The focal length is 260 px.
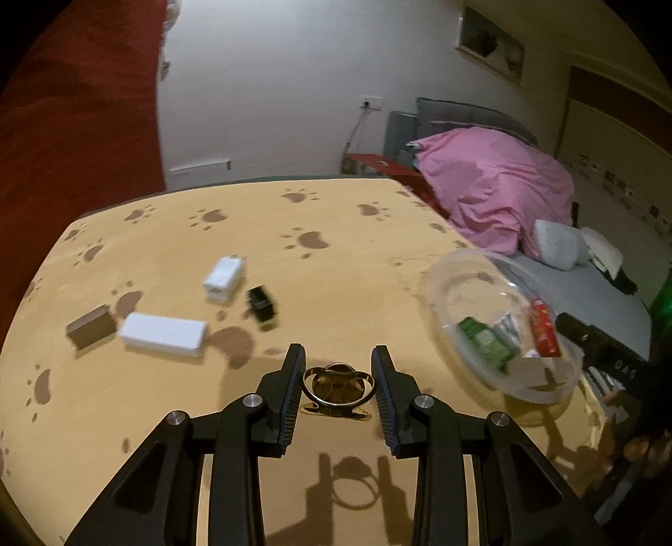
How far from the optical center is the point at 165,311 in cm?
22.1

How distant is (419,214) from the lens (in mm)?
448

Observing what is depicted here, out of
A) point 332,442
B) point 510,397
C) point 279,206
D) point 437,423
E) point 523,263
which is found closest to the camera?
point 437,423

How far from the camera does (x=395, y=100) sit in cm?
147.4

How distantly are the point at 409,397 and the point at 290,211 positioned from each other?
360 millimetres

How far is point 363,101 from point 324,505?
6.289 feet

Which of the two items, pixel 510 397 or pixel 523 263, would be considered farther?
pixel 523 263

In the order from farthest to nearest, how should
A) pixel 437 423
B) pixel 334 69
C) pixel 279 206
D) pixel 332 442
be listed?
1. pixel 334 69
2. pixel 279 206
3. pixel 332 442
4. pixel 437 423

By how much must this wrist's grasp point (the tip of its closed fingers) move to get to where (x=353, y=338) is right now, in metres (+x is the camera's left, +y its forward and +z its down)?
(-0.015, 0.103, 0.014)

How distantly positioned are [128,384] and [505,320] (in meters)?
0.365

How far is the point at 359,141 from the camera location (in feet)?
5.325

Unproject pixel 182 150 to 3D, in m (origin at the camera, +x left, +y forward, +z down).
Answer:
(0.961, 1.243, -0.838)

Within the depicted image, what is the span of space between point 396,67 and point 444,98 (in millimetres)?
507

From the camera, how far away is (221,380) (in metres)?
0.183

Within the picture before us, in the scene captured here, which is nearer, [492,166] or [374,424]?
[374,424]

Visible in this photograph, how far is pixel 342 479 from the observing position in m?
0.141

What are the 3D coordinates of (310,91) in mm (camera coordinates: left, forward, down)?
(166, 1290, -1213)

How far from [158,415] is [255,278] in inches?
6.82

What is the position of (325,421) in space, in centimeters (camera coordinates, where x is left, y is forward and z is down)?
(0.8, 17.3, 10.0)

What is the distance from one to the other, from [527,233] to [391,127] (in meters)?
1.179

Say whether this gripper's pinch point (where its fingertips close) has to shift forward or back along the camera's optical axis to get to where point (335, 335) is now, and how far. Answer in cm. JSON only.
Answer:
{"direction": "forward", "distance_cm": 10.2}

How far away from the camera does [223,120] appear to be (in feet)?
4.025

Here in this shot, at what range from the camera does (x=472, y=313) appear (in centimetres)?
27.6

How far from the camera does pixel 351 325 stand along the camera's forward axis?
0.244 m

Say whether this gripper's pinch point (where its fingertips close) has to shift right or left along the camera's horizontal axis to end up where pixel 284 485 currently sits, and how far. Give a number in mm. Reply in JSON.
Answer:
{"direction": "left", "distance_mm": 35}

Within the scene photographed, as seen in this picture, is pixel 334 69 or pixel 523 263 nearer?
pixel 523 263

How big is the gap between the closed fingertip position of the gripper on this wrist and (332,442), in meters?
0.083
